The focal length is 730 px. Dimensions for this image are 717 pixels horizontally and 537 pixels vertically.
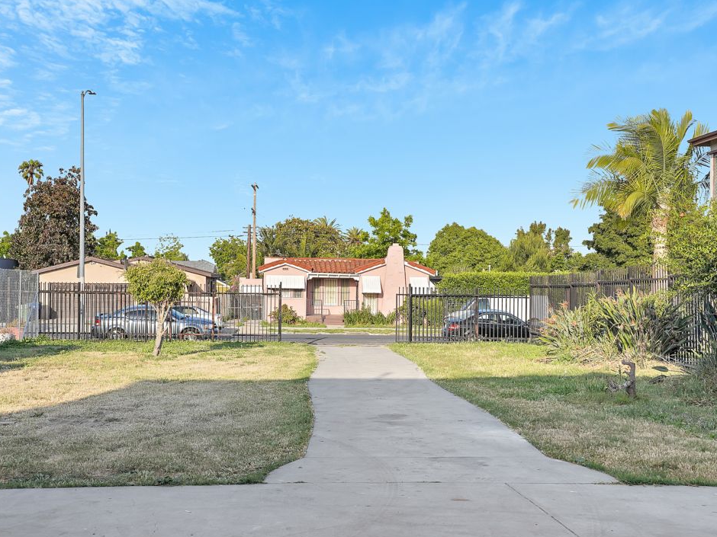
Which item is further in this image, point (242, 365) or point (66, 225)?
point (66, 225)

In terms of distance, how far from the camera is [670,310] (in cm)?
1725

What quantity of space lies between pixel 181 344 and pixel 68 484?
17596 mm

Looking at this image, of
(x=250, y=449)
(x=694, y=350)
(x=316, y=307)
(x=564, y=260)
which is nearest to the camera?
(x=250, y=449)

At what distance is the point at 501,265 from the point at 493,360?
55837 millimetres

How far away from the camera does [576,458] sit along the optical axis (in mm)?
7459

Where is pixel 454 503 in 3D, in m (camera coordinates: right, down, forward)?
(0.75, 1.85, 5.73)

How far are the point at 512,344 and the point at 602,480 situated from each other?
57.4ft

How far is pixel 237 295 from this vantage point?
27.0m

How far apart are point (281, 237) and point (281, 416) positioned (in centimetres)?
6804

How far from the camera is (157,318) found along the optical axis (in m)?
23.9

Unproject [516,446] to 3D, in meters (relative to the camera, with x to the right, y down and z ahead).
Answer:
(1.74, 1.98, 8.13)

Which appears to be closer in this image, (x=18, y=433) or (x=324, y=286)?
(x=18, y=433)

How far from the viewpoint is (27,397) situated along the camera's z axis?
37.5 ft

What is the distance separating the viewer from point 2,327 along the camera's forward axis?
23410mm

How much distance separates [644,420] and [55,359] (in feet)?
46.6

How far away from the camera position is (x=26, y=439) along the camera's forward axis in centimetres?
798

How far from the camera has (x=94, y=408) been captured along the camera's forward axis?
1047 cm

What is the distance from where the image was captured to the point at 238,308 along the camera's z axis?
2911 centimetres

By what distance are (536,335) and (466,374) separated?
10465 mm

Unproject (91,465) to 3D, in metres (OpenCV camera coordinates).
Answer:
(-2.55, 1.88, 6.76)

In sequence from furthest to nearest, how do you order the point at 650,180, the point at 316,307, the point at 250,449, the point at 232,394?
the point at 316,307
the point at 650,180
the point at 232,394
the point at 250,449
